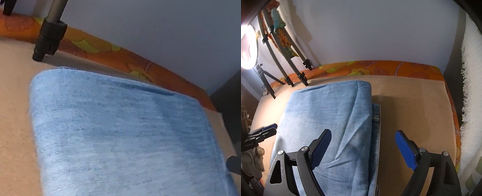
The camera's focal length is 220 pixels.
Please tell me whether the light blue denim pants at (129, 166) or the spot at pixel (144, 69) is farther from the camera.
the spot at pixel (144, 69)
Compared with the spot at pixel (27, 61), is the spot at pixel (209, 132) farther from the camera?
yes
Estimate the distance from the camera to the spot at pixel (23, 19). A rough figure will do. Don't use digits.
two hundred fifty-eight millimetres
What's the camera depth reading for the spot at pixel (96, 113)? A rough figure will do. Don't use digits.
one hundred sixty-three millimetres
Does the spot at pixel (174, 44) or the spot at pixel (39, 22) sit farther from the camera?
the spot at pixel (174, 44)
